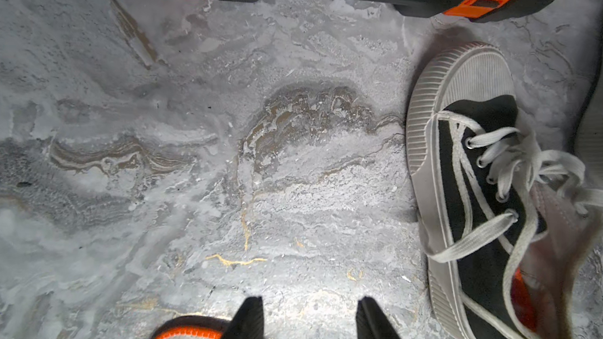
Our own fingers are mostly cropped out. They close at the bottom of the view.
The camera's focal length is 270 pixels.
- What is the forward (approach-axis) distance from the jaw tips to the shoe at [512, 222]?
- 80 millimeters
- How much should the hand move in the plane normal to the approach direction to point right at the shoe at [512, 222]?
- 133 millimeters to the right, 26 millimeters down
